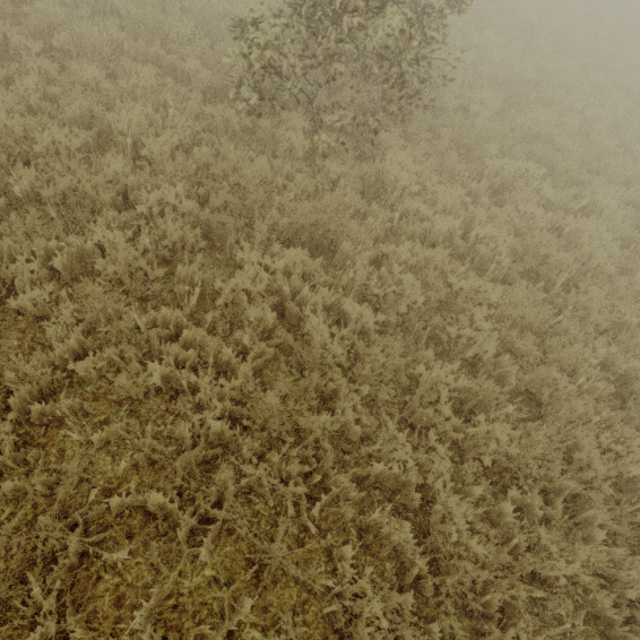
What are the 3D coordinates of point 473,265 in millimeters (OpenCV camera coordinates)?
(2211, -797, 6323)

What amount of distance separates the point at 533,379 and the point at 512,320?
2.53 feet

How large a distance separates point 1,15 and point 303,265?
691 centimetres

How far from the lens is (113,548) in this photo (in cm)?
308

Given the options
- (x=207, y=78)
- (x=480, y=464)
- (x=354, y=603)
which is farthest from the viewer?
(x=207, y=78)

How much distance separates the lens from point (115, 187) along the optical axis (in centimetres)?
501

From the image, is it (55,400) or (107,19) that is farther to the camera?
(107,19)

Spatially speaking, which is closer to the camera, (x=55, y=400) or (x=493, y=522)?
(x=55, y=400)

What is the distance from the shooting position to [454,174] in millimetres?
7147

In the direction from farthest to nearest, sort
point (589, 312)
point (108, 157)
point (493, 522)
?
point (589, 312)
point (108, 157)
point (493, 522)

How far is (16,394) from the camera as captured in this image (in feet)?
10.9

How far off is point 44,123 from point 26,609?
5183 millimetres

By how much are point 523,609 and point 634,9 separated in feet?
68.5

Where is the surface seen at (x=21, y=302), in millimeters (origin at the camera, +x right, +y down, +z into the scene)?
(-2802, -166, 3751)

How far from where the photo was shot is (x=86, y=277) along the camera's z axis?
4082 millimetres

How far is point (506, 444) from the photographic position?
4154 mm

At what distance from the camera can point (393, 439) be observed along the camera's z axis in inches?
170

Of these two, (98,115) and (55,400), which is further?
(98,115)

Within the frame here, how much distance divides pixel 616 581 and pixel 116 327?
5286mm

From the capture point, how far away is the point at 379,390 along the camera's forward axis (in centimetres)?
462

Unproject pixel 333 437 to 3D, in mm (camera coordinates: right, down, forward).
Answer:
(123, 1166, 4196)

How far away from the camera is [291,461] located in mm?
3758

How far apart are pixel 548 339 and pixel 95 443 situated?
520 centimetres
